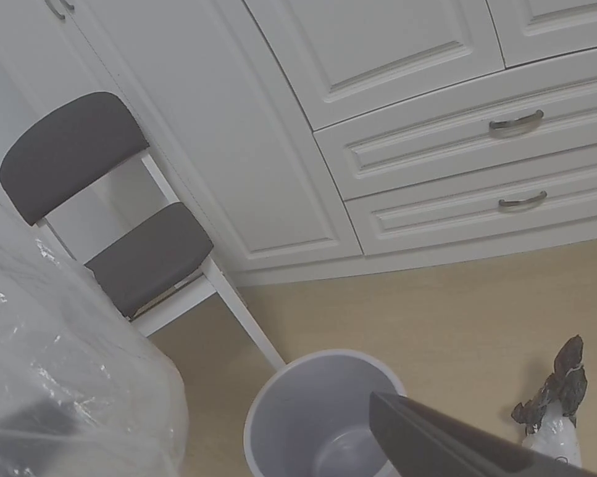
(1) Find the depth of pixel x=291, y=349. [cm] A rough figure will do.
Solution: In camera coordinates, pixel x=291, y=349 has a depth of 82cm.
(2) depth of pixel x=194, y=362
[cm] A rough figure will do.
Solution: The distance from the camera to pixel x=194, y=362 is 90cm.
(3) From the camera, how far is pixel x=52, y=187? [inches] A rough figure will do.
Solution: The z-distance from the camera to pixel x=52, y=187 is 25in.
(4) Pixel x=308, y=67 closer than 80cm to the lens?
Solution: Yes
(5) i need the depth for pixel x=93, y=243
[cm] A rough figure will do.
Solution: Pixel x=93, y=243 is at a depth of 109cm.
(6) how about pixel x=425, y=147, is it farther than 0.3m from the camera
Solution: Yes
